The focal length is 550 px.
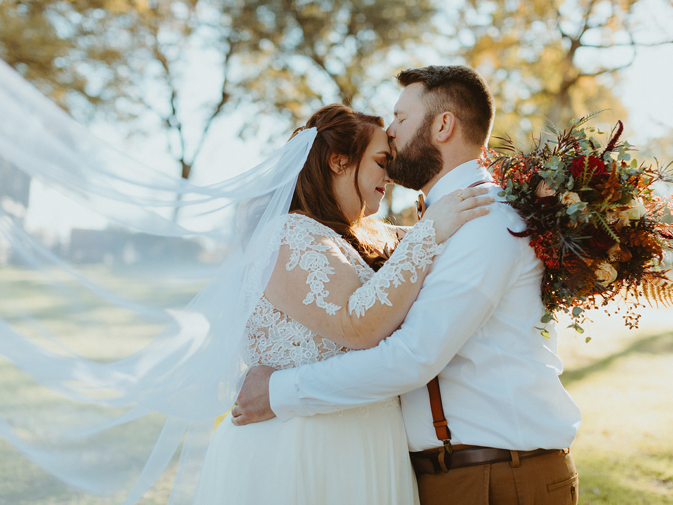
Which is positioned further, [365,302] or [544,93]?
[544,93]

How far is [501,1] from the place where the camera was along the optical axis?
12894 mm

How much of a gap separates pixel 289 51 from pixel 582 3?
7702mm

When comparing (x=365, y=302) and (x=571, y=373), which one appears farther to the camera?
(x=571, y=373)

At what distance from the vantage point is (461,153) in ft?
9.88

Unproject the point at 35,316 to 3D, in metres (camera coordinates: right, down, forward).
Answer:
(-1.13, 0.24, 2.05)

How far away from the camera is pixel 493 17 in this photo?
42.3 feet

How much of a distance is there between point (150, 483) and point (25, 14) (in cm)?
1504

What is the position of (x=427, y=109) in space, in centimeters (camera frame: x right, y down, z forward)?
(52, -81, 307)

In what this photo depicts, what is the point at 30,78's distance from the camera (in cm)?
1460

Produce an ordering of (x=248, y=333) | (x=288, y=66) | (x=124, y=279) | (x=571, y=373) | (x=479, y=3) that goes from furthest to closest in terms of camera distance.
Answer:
1. (x=288, y=66)
2. (x=479, y=3)
3. (x=571, y=373)
4. (x=248, y=333)
5. (x=124, y=279)

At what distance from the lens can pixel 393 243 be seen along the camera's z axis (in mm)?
3542

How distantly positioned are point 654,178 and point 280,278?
179 centimetres

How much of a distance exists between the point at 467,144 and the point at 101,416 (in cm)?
226

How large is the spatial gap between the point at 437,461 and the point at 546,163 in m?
1.43

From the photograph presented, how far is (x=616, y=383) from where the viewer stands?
10.4 metres

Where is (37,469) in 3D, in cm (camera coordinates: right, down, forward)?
(-113, 82, 207)

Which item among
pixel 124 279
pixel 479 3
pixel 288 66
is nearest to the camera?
pixel 124 279

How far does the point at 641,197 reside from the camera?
2.49m

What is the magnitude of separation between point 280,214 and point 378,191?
786 millimetres

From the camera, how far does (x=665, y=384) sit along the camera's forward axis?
33.6ft

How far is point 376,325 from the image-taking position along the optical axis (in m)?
2.31
